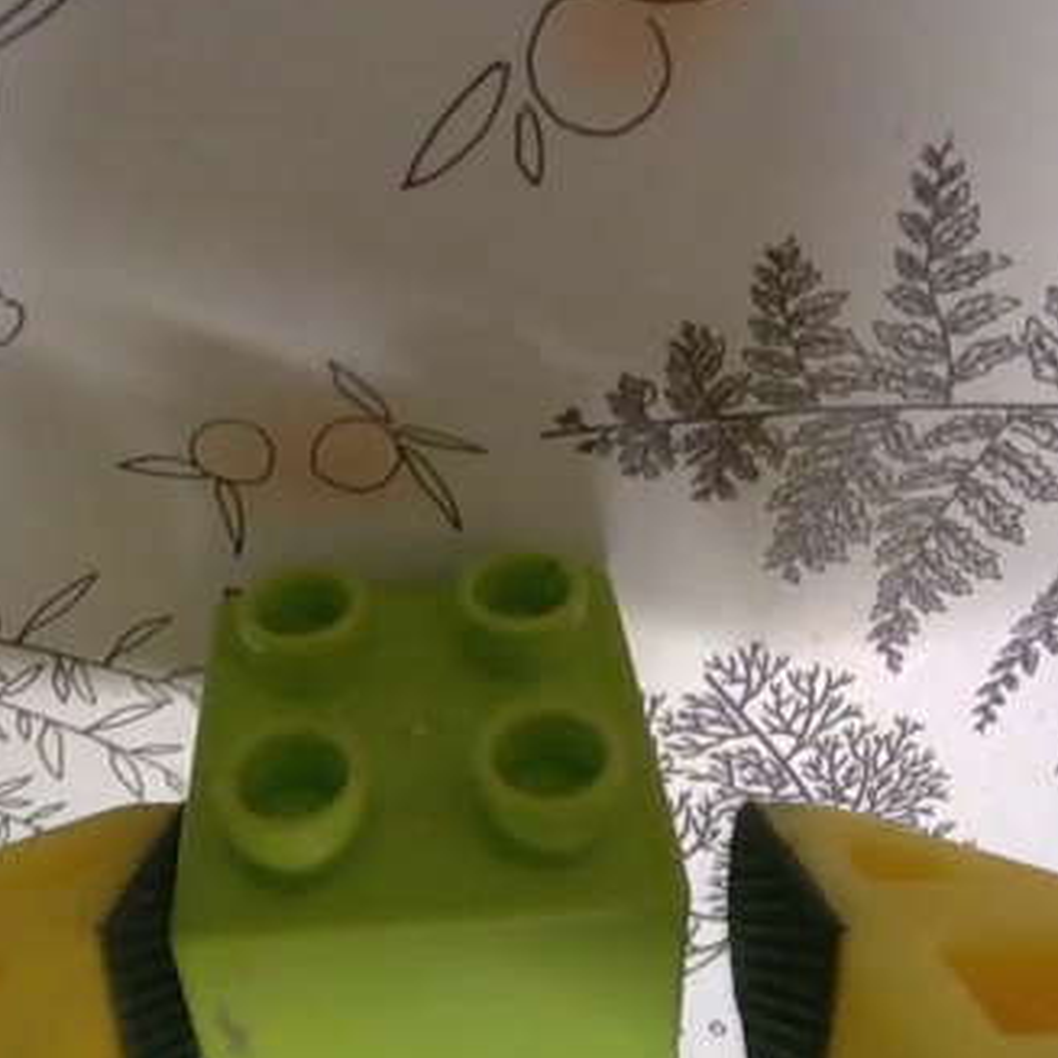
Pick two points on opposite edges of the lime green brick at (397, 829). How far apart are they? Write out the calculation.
Physical size: about 3.1 cm
Edges: (181, 848), (664, 807)
Apparent size = sqrt((664 - 181)^2 + (848 - 807)^2) = 485 px
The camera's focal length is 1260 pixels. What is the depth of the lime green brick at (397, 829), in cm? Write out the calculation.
Distance = focal length * physical size / apparent size = 1260 * 3.1 / 485 = 8.1 cm
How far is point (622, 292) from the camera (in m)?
0.09
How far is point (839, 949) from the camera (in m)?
0.07
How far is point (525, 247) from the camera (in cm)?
8.6
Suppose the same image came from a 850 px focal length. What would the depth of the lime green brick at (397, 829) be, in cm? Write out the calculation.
Distance = focal length * physical size / apparent size = 850 * 3.1 / 485 = 5.4 cm
